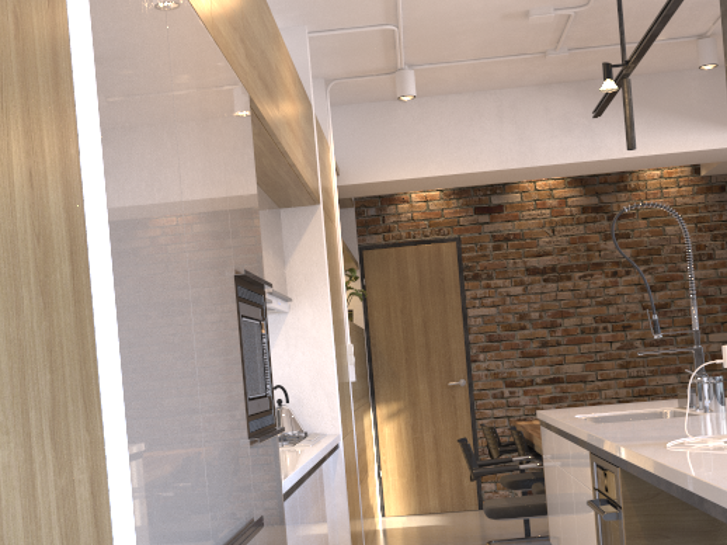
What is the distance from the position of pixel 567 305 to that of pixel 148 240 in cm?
788

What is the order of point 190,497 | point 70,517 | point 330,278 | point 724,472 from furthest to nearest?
point 330,278
point 724,472
point 190,497
point 70,517

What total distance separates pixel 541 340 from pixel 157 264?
25.5 ft

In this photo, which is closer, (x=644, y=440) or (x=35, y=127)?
(x=35, y=127)

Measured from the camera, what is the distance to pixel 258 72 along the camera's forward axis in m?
3.95

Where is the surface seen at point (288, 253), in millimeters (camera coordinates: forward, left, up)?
(6125, 369, 91)

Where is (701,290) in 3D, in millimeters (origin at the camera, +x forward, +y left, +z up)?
(9651, -2584, -141)

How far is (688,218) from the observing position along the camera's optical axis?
31.8 ft

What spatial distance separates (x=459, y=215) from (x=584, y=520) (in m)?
5.55

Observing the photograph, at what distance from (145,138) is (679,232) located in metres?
8.07

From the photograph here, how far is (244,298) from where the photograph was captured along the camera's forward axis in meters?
3.22

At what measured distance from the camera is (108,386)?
1699 millimetres

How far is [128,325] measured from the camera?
1.86m

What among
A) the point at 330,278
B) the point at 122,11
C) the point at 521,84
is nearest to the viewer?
the point at 122,11

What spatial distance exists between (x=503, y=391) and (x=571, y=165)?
225 cm

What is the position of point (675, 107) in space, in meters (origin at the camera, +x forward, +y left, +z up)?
(8.01, -1.96, 1.03)

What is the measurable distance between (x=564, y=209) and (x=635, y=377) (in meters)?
1.40

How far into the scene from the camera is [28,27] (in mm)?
1506

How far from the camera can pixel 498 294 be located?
9.72 meters

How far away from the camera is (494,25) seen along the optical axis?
6.54 metres

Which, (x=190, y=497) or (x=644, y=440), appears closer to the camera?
(x=190, y=497)

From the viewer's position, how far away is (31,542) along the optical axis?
1.31 meters

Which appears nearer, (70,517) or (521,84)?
(70,517)
